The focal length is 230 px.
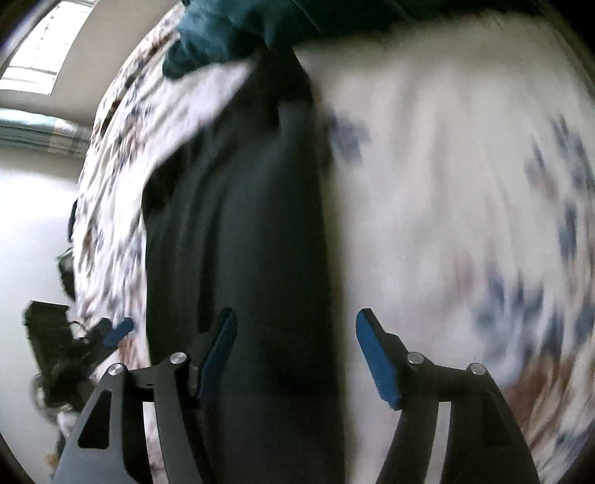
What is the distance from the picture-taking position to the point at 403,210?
16.9cm

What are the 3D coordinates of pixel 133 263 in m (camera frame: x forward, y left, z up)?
(0.377, 0.337, -0.023)

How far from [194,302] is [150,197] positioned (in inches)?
7.76

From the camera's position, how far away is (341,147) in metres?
0.189

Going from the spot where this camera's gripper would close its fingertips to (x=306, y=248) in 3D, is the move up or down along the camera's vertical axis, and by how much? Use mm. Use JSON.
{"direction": "up", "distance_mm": 40}

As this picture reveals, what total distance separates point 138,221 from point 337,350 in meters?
0.422

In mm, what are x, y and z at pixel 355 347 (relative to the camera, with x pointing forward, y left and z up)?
(186, -51, -84)

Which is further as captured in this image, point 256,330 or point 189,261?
point 189,261

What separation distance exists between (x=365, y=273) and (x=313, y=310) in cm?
5.3

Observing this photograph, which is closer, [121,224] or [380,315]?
[380,315]

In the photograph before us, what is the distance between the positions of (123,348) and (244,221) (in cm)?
53.8

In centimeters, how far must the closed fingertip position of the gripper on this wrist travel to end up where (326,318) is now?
6.9

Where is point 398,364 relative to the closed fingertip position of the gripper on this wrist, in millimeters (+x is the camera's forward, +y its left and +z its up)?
(-61, -34, -3)

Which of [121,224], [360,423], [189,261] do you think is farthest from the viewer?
[121,224]

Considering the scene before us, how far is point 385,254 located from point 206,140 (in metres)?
0.263

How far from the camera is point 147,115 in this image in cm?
38.2

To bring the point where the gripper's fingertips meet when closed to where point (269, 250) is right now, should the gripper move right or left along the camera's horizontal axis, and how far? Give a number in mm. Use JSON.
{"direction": "left", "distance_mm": 26}

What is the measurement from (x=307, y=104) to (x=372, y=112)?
0.226 feet

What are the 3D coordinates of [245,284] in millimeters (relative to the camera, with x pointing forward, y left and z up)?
(195, 47, -28)

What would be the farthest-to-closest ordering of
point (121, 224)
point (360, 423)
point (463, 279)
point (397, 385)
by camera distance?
1. point (121, 224)
2. point (360, 423)
3. point (463, 279)
4. point (397, 385)

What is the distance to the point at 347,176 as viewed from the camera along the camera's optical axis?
18.8 centimetres

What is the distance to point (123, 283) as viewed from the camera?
405 millimetres

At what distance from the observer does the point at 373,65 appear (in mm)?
171

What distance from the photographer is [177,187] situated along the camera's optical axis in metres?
0.282

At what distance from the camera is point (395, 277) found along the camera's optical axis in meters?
0.172

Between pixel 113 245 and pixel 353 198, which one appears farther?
pixel 113 245

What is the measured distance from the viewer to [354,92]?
0.596 ft
